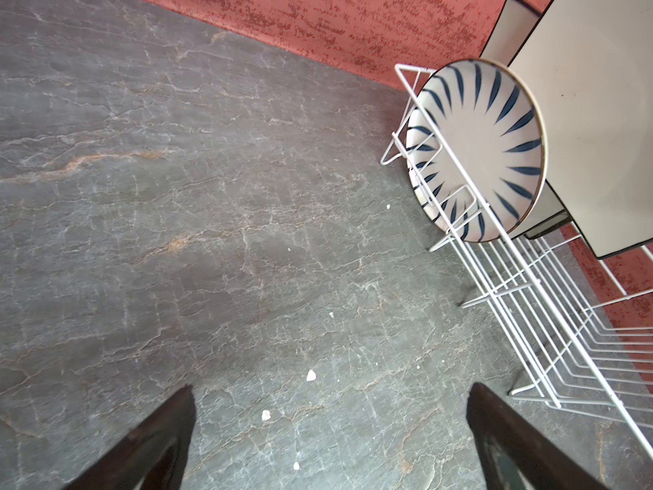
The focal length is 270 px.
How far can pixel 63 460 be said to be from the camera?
6.98 inches

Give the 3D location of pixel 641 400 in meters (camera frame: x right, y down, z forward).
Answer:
(0.506, 0.233, 0.434)

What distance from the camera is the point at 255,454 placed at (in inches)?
8.50

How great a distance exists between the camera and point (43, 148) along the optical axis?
0.251m

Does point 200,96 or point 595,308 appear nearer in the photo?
point 200,96

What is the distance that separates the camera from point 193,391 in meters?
0.218

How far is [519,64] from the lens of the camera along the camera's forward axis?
12.36 inches

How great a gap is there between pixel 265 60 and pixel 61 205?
33.2 cm

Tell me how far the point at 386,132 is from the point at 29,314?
18.90 inches

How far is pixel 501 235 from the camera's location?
0.281 metres

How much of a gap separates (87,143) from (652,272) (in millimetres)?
887

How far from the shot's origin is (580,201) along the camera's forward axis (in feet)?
1.041

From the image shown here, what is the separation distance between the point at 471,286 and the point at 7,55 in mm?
583

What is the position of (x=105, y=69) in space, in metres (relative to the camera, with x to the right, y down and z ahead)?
(-0.246, -0.184, 0.311)

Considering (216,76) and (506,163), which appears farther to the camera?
(216,76)

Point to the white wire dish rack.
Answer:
(578, 339)

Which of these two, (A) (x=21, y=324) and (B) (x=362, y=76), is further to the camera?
(B) (x=362, y=76)

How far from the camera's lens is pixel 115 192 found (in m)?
0.259
